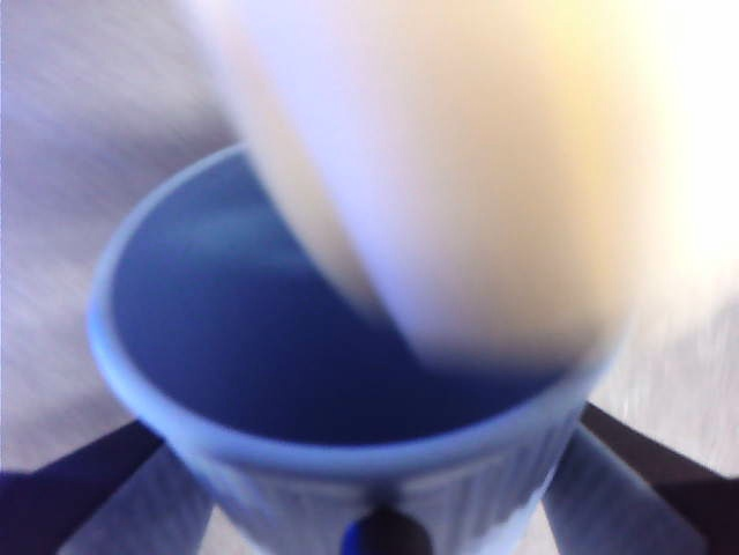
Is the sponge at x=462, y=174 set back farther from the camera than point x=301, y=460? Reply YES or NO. YES
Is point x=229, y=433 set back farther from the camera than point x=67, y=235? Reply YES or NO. NO
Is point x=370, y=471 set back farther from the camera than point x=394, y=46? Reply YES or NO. NO
